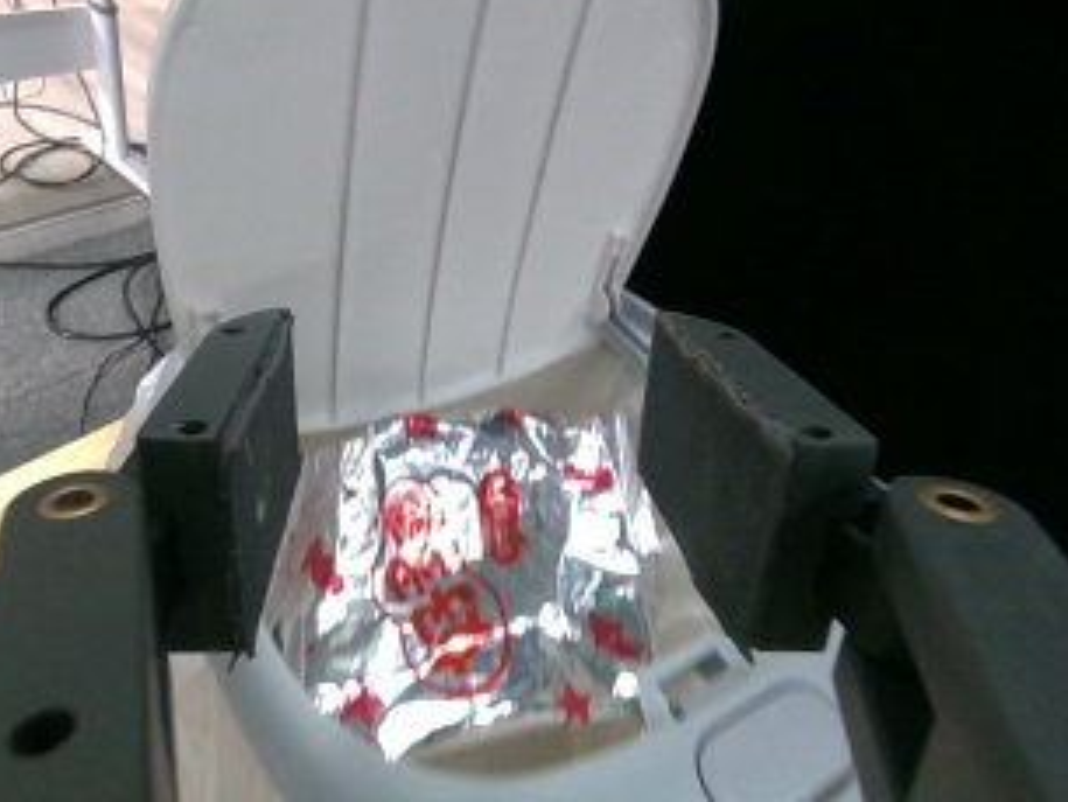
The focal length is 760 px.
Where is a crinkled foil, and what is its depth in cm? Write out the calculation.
Location: (456, 618)
Edges: (433, 419), (489, 722)
Apparent size = √((489 − 433)² + (722 − 419)²) = 308 px
Real size ≈ 9.4 cm
Distance = focal length × real size ÷ apparent size = 760 × 9.4 ÷ 308 = 23.2 cm
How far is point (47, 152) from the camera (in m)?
1.95
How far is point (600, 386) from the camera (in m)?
0.28
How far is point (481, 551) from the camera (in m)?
0.25
